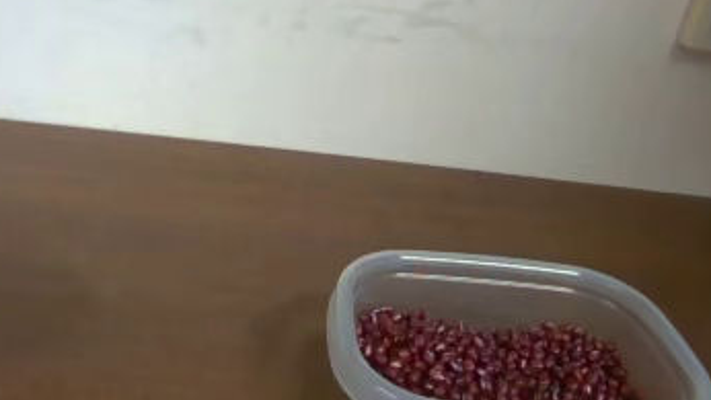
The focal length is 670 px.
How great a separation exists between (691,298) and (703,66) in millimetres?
236

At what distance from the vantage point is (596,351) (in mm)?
336

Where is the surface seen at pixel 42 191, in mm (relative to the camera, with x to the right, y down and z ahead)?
(-235, -6, 490)

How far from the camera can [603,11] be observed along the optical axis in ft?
1.922

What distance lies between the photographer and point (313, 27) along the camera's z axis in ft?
1.890

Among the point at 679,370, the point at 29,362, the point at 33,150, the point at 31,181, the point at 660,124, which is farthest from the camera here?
the point at 660,124

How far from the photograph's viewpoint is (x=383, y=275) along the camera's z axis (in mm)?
330

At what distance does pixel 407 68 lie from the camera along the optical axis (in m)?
0.598

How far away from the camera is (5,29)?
560mm

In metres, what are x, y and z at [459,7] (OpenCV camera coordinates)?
(0.087, -0.163, 0.576)

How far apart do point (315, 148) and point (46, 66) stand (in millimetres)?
249

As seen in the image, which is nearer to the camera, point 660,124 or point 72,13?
point 72,13

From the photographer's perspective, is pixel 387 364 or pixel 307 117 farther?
pixel 307 117

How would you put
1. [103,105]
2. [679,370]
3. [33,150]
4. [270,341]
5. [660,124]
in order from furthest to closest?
[660,124] > [103,105] > [33,150] > [270,341] > [679,370]

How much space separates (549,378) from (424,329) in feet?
0.204

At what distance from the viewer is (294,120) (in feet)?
2.014

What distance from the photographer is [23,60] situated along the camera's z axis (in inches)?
22.55

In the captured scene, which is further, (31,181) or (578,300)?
(31,181)

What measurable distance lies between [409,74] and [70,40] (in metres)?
0.296

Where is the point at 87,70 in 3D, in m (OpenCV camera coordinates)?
(-0.237, -0.114, 0.581)

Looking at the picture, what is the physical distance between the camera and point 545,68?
1.988 feet

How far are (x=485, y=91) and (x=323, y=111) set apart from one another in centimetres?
14.8

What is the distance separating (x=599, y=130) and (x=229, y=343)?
42.5 centimetres
